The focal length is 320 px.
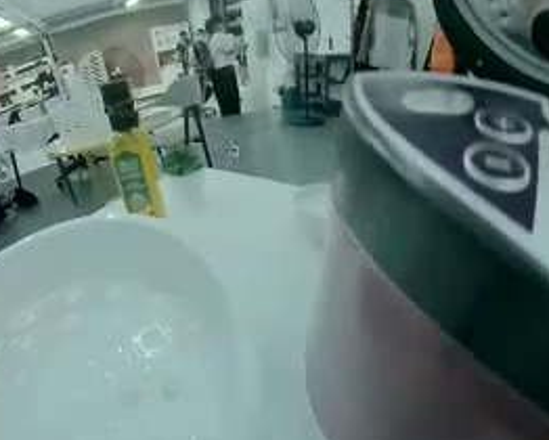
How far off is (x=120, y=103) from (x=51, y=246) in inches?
9.71

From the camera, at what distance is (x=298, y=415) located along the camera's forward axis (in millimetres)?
214

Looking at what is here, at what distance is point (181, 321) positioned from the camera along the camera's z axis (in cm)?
14.5

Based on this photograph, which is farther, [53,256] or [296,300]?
[296,300]

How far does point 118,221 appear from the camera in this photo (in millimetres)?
158

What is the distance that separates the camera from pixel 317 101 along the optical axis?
13.749 ft

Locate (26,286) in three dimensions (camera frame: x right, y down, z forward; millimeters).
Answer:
(-150, 31, 154)

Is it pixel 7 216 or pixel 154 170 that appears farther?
pixel 7 216

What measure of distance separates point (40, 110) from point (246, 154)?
5.809 feet

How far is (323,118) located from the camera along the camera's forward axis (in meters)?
3.97

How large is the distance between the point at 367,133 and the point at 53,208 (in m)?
2.84

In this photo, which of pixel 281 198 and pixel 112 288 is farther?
pixel 281 198

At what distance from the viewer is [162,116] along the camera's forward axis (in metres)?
1.17

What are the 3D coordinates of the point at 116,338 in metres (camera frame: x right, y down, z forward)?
(-0.085, 0.061, 0.148)

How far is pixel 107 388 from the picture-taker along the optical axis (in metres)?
0.13

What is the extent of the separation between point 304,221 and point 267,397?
0.795 ft

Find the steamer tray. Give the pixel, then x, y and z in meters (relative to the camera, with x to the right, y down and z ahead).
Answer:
[70,355], at (-0.114, 0.070, 0.141)

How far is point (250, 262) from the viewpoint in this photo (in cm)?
38.5
